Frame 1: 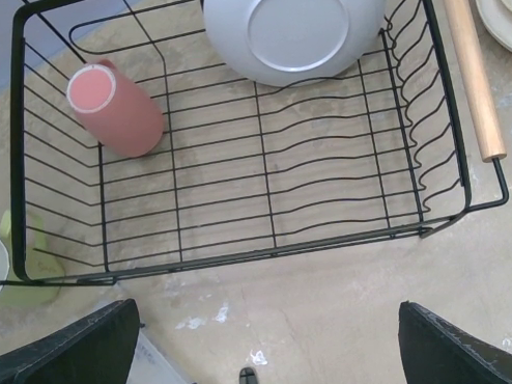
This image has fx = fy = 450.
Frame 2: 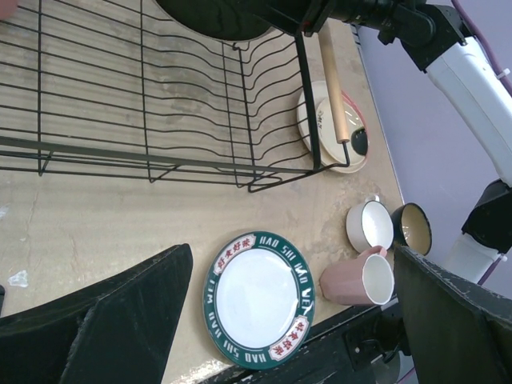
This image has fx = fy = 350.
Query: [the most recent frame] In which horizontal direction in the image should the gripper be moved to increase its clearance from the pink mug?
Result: Left
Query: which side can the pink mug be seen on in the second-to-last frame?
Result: Left
